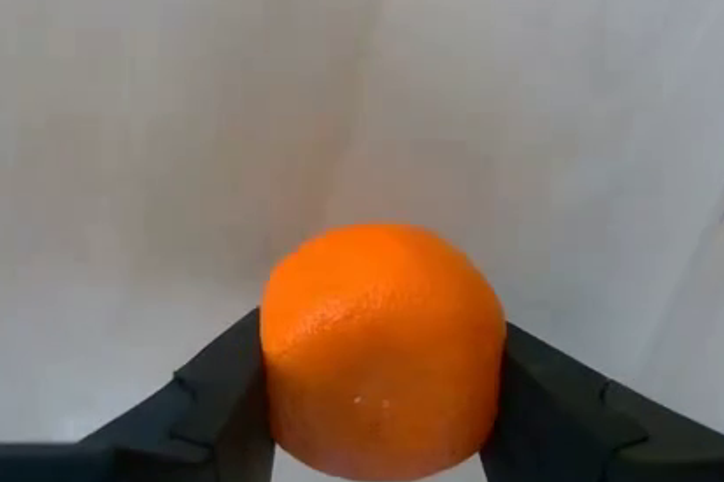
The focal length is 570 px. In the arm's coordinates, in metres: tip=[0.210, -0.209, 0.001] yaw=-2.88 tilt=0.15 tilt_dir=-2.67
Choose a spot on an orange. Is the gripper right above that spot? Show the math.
Orange: at (383, 351)
Going straight down, the gripper lands at: (382, 335)
Error right in the image ≈ -0.006 m
Error up in the image ≈ 0.012 m (measured in the arm's xy plane; from this camera angle, the point appears below the landing spot)
Image right, in the arm's axes = (cos(yaw), sin(yaw)) = (cos(-2.88), sin(-2.88)) = (-0.966, -0.259)
Image up, in the arm's axes = (-sin(yaw), cos(yaw)) = (0.259, -0.966)
Move = error right × image right + error up × image up = -0.006 × (-0.966, -0.259) + 0.012 × (0.259, -0.966) = (0.009, -0.010) m
New position = tip + move = (0.210, -0.209) + (0.009, -0.010) = (0.219, -0.219) m
Length of the move = √(0.009² + (-0.010)²) = 0.013 m
Lined up (within 0.02 m)? 0.013 < 0.02, so yes
